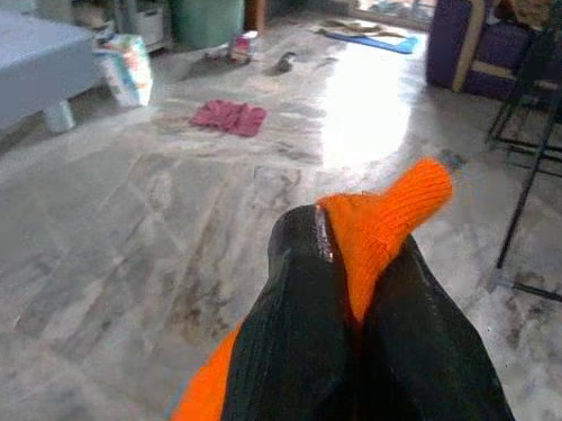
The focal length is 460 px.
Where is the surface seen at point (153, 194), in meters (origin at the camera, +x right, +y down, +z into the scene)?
(-0.378, -0.047, 1.377)

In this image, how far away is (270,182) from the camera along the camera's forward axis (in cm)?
145.5

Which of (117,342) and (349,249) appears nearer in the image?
(349,249)

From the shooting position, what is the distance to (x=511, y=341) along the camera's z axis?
102.5 cm

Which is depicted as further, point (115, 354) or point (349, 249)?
point (115, 354)

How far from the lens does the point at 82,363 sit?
0.95 metres

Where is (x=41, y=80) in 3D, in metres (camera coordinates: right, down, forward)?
(-0.201, -0.110, 0.391)

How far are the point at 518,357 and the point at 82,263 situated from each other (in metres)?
1.06

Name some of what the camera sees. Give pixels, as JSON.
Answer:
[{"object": "bag", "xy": [120, 67]}]

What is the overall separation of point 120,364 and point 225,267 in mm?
330

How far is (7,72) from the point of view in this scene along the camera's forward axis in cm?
36.1

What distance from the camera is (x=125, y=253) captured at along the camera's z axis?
46.71 inches

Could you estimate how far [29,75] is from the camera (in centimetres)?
38.0

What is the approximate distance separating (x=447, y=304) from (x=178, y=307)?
3.464 ft

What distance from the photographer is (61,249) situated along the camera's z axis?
1.19 m

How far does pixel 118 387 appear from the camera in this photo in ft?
3.00

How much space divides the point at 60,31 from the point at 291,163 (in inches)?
45.94

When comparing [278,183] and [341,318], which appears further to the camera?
[278,183]
